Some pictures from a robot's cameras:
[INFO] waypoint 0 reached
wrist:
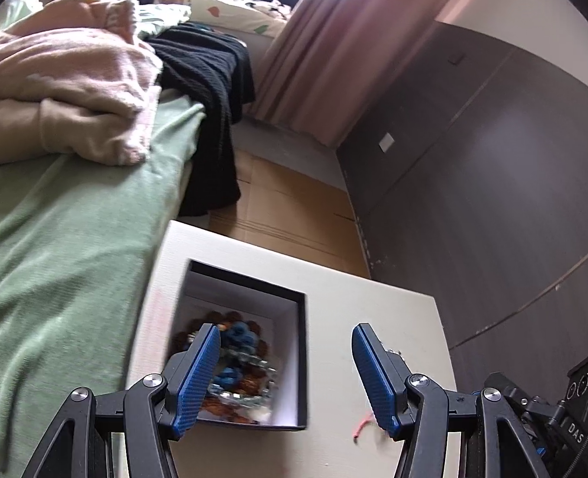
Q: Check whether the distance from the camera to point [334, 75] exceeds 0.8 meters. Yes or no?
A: Yes
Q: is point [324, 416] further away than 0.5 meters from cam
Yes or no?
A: No
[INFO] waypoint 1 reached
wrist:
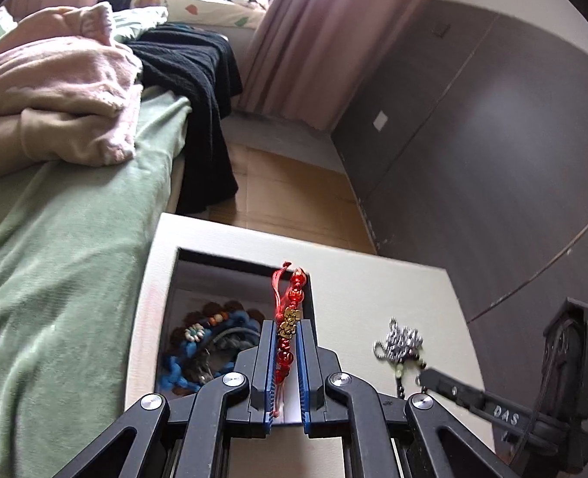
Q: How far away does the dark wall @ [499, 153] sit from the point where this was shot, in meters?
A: Around 0.600 meters
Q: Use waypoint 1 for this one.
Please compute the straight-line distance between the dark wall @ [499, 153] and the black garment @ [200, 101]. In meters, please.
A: Around 0.827 meters
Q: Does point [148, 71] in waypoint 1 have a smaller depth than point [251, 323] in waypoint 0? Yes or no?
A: No
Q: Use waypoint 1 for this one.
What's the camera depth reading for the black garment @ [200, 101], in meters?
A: Around 0.501 meters
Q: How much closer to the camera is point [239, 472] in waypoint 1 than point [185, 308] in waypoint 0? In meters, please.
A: 0.078 meters
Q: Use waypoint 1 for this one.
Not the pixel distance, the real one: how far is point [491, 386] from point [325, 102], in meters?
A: Around 1.543 meters
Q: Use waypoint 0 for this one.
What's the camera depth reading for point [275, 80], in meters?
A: Around 1.237 meters
